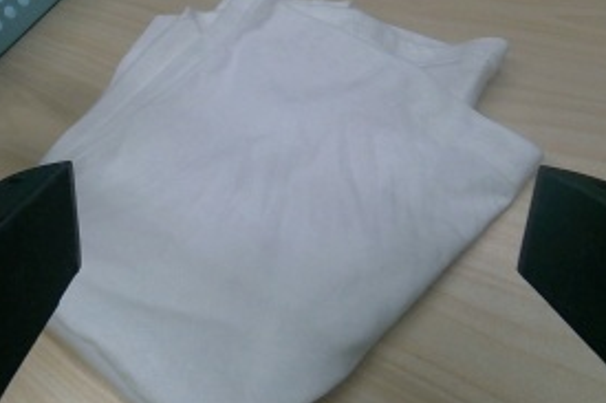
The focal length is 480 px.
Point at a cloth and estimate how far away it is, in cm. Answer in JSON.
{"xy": [298, 170], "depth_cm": 22.6}
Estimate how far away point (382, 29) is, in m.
0.266
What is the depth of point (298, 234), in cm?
21.1
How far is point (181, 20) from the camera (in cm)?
30.2
